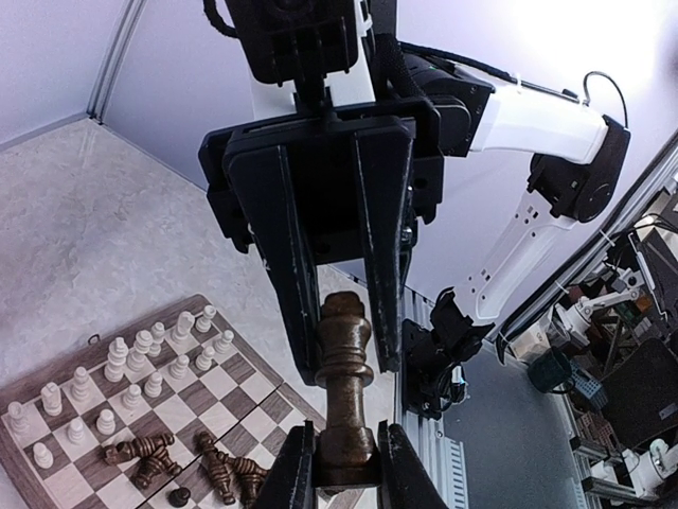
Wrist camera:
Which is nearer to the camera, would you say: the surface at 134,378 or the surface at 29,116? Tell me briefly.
That's the surface at 134,378.
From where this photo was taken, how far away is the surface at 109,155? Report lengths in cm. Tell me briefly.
I'd estimate 53.9 centimetres.
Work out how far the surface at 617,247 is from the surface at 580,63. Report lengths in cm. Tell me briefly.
Estimated: 39.0 centimetres.
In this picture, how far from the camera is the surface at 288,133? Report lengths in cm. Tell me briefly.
12.7 centimetres from the camera.
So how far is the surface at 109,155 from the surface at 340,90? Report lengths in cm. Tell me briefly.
approx 57.3 centimetres
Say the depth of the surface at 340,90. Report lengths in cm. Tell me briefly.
Estimated at 13.6 centimetres.
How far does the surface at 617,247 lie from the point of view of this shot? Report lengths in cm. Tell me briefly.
64.5 centimetres from the camera.
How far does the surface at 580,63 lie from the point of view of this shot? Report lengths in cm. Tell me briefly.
I'd estimate 49.5 centimetres.
